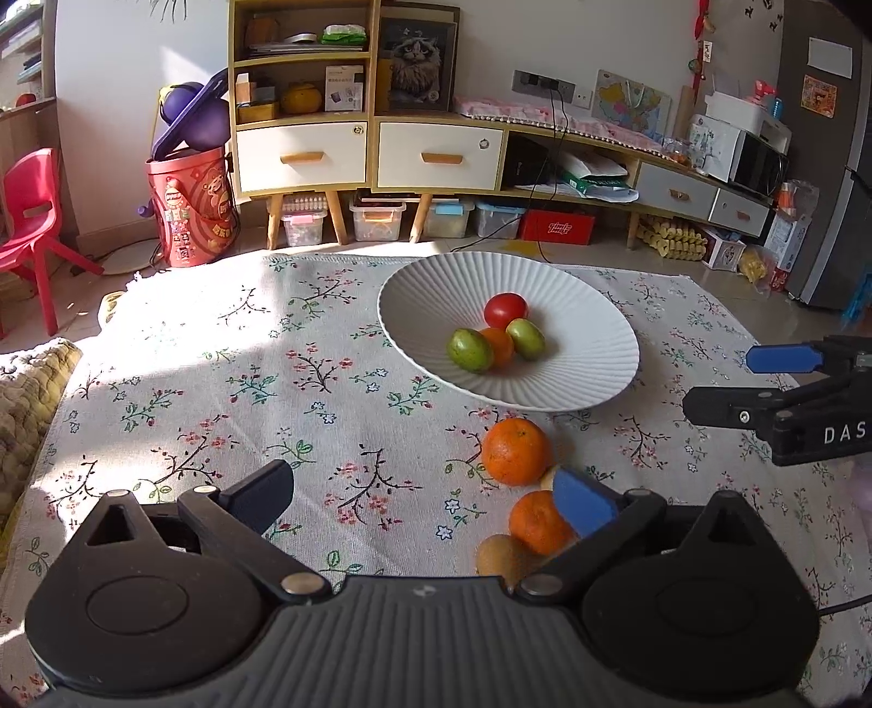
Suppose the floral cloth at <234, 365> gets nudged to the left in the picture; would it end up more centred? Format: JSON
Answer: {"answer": "no"}
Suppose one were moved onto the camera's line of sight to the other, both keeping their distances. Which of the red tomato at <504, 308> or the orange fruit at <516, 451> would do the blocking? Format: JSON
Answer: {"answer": "the orange fruit"}
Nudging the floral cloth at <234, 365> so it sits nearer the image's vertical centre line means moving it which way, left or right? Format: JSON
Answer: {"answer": "right"}
